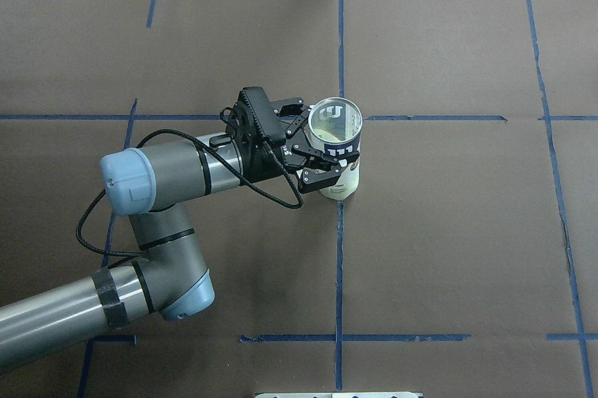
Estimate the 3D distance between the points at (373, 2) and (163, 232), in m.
0.65
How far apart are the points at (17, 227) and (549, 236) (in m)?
0.93
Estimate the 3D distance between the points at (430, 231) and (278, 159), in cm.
33.7
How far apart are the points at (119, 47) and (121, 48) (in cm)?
0.4
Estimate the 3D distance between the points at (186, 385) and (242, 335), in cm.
10.9
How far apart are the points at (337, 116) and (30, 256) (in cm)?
58.1
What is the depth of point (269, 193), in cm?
84.7
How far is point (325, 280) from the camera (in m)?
0.79
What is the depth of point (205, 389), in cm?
72.8
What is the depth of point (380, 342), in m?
0.76
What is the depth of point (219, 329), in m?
0.76
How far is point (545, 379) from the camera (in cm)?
73.5
